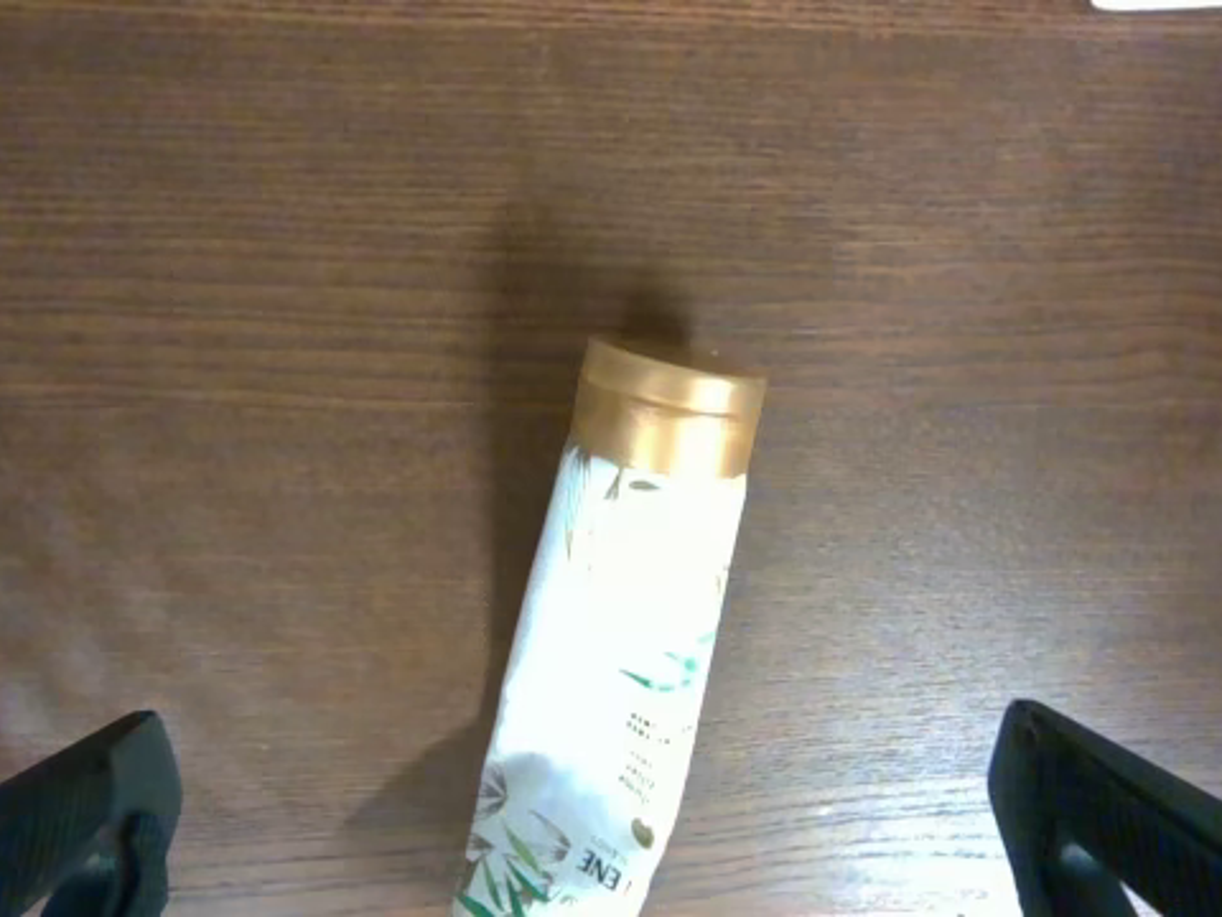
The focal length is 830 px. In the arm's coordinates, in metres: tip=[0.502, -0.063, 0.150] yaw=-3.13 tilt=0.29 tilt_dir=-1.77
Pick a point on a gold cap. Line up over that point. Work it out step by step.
Gold cap: at (670, 408)
Spot straight below the gripper: (556, 509)
Offset right in the image: about 0.026 m
Offset up in the image: about 0.029 m
Image right, in the arm's axes = (cos(yaw), sin(yaw)) = (cos(-3.13), sin(-3.13)) = (-1.000, -0.012)
Image up, in the arm's axes = (-sin(yaw), cos(yaw)) = (0.012, -1.000)
Move = offset right * image right + offset up * image up = 0.026 * (-1.000, -0.012) + 0.029 * (0.012, -1.000) = (-0.026, -0.029) m
Target = tip + move = (0.502, -0.063) + (-0.026, -0.029) = (0.476, -0.092) m
Distance to move = sqrt((-0.026)^2 + (-0.029)^2) = 0.039 m
Already lined up (within 0.02 m)? 0.039 >= 0.02, so no
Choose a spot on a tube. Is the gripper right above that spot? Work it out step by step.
Tube: at (584, 773)
Spot straight below the gripper: (556, 509)
Offset right in the image: about 0.008 m
Offset up in the image: about -0.079 m
Image right, in the arm's axes = (cos(yaw), sin(yaw)) = (cos(-3.13), sin(-3.13)) = (-1.000, -0.012)
Image up, in the arm's axes = (-sin(yaw), cos(yaw)) = (0.012, -1.000)
Move = offset right * image right + offset up * image up = 0.008 * (-1.000, -0.012) + (-0.079) * (0.012, -1.000) = (-0.009, 0.079) m
Target = tip + move = (0.502, -0.063) + (-0.009, 0.079) = (0.493, 0.016) m
Distance to move = sqrt((-0.009)^2 + 0.079^2) = 0.080 m
Lined up (within 0.02 m)? 0.080 >= 0.02, so no
